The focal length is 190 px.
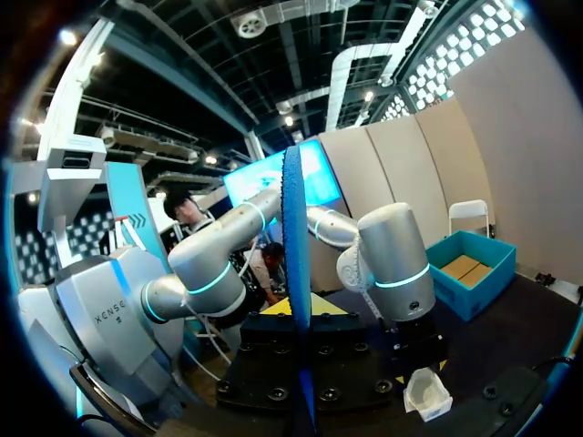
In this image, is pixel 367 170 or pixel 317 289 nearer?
pixel 367 170

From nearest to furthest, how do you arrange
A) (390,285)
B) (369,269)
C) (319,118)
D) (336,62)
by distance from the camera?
(390,285)
(369,269)
(336,62)
(319,118)

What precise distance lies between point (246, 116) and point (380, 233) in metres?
6.34

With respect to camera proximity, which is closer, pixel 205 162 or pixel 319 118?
pixel 205 162

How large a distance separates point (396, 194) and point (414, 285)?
7.109 ft

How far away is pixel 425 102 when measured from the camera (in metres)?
3.89

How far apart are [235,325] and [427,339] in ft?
3.47

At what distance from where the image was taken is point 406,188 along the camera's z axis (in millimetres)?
2115

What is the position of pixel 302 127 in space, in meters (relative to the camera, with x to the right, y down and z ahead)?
(-0.066, -3.594, 6.482)

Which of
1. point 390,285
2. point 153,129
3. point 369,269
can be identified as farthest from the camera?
point 153,129

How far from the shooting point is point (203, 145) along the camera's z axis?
534.4 centimetres

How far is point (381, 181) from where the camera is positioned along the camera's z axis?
209.0 cm

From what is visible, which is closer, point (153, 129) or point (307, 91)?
point (153, 129)

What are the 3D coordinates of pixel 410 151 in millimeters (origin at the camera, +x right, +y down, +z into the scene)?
(1335, -915, 2041)

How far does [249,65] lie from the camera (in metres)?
3.19

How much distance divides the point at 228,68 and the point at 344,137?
11.742ft

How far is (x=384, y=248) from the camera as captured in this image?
257mm

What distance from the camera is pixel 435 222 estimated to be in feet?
7.04

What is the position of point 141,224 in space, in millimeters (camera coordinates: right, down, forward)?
(-2055, 6, 1774)

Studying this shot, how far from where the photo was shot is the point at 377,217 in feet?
0.88

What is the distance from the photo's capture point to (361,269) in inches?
11.53

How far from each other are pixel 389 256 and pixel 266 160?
175.6 centimetres

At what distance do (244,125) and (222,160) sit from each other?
162.1cm
